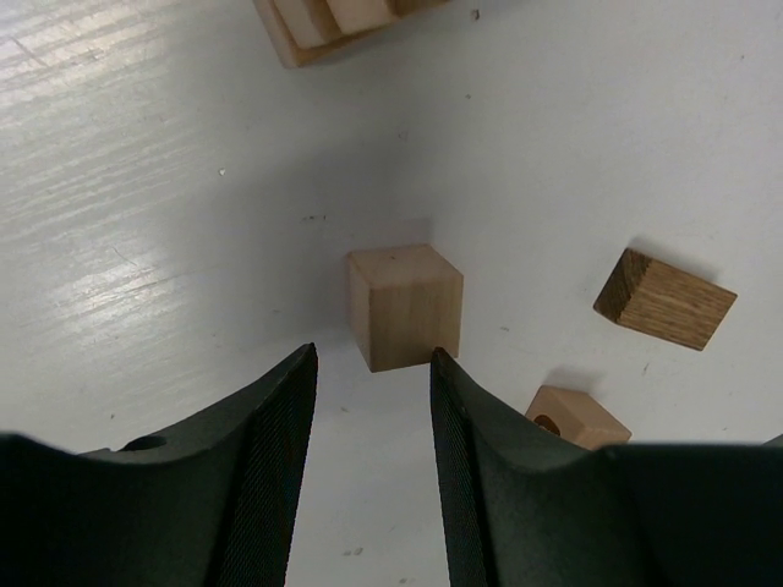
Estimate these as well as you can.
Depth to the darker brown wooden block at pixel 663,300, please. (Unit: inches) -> around 7.7 inches
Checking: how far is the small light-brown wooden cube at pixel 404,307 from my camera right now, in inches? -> around 5.5 inches
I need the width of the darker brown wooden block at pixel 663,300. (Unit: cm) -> around 3.0 centimeters
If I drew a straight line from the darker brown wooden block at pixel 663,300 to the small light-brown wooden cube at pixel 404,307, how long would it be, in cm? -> around 12.1 centimeters
